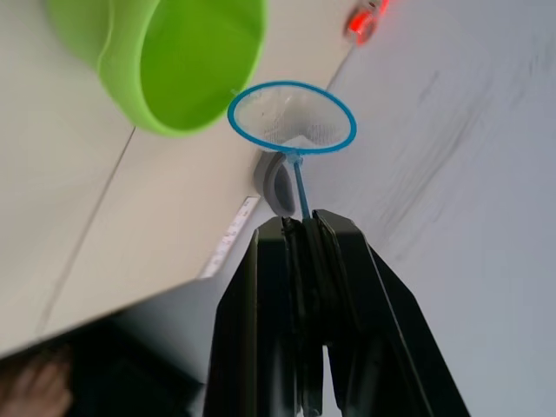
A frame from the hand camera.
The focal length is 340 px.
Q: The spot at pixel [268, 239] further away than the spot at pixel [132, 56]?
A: no
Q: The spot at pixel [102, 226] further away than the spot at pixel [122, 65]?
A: yes
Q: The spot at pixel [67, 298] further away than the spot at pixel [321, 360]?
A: yes
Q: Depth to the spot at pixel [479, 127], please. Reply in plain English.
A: Approximately 55.7 centimeters.
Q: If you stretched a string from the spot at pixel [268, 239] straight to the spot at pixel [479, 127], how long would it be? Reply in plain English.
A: Close to 60.7 centimeters.
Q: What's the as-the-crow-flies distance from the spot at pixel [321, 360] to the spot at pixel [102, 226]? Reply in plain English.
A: Somewhere around 30.4 centimeters.
